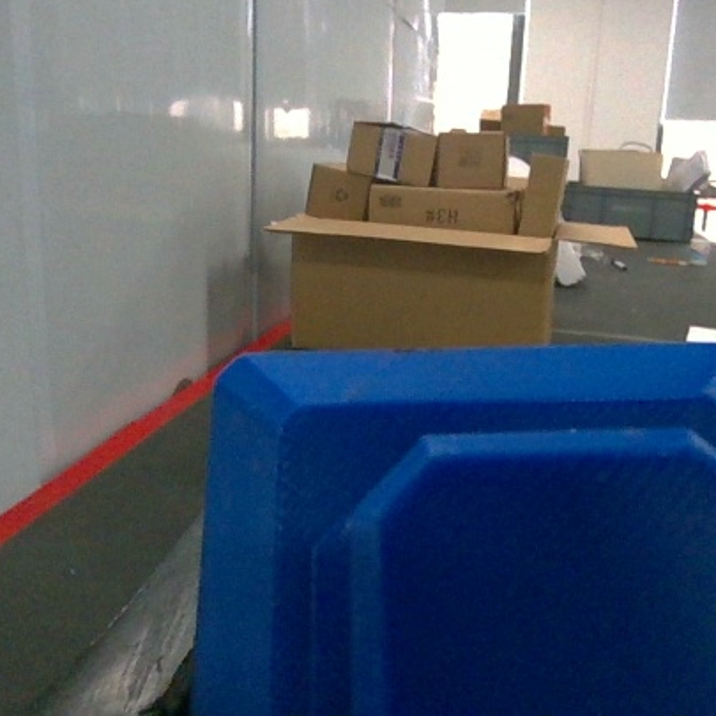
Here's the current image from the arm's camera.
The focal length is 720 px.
i wonder if the cardboard box at (471,158) is wider than 0.3 metres
Return a boolean.
False
What distance separates the cardboard box at (471,158) from the camera? Round it.
1.2 metres.
